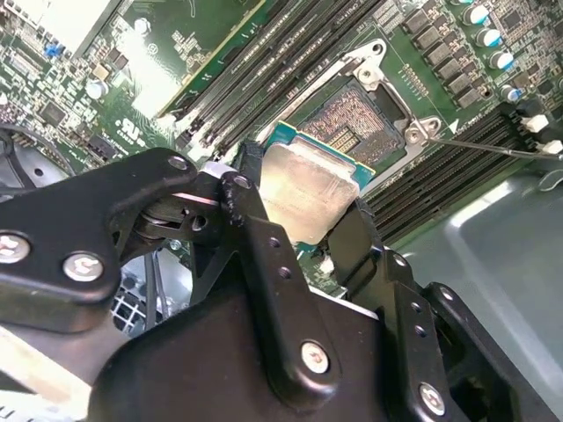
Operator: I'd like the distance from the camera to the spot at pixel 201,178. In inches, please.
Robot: Close to 4.4 in.
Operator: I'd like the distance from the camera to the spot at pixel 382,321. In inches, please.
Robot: Close to 3.6 in.
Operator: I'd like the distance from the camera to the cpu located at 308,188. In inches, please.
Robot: Close to 5.6 in.
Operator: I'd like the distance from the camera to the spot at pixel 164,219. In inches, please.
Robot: Close to 4.0 in.
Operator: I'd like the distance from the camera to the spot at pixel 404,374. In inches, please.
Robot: Close to 2.7 in.
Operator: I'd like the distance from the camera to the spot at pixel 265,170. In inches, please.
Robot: Close to 5.4 in.
